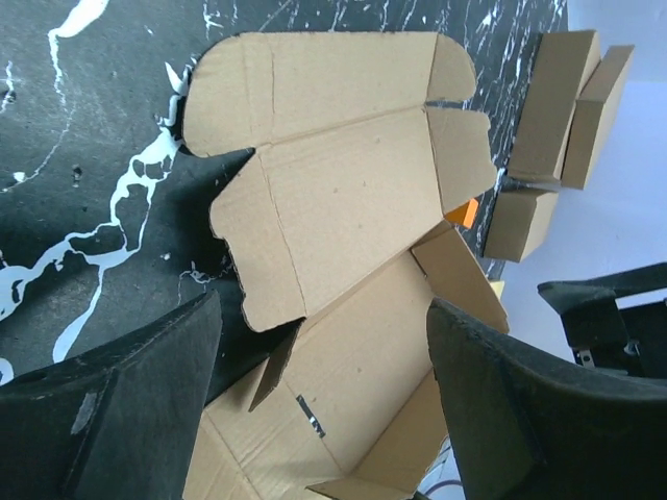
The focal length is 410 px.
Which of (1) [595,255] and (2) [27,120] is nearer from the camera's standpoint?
(2) [27,120]

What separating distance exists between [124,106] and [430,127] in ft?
0.768

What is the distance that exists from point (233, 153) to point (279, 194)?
3.0cm

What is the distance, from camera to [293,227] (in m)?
0.207

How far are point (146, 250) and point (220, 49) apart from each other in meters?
0.087

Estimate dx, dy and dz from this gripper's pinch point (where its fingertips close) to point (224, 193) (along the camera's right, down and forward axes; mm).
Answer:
(-40, -44, 20)

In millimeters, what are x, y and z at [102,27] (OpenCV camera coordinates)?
(-72, -72, 130)

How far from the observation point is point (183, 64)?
15.5 centimetres

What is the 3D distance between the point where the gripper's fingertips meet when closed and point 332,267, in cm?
8.2

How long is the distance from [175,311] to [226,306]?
0.292ft

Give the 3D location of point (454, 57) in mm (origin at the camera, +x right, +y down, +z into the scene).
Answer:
(95, -144, 298)

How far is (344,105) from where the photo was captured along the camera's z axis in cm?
24.0

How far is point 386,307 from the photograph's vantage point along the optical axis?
32.6 cm

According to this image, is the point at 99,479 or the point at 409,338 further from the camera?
the point at 409,338

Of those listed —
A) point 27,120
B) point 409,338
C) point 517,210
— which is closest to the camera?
point 27,120

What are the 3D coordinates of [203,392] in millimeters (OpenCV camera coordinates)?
(-39, 44, 128)

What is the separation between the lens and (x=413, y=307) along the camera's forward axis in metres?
0.350

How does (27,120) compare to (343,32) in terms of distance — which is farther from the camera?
(343,32)

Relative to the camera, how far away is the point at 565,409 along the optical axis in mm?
61

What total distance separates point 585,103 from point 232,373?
1.772ft

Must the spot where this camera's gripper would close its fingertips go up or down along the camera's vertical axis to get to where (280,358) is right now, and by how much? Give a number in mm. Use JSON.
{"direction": "down", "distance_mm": 36}

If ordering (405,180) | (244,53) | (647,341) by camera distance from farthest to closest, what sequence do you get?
1. (647,341)
2. (405,180)
3. (244,53)

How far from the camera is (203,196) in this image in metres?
0.179

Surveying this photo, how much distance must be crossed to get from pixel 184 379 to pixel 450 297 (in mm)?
292

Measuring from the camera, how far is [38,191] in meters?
0.128

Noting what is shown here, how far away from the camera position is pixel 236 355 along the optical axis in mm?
226

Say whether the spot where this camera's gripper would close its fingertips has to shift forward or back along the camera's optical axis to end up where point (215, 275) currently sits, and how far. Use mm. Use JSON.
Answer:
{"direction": "forward", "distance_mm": 49}
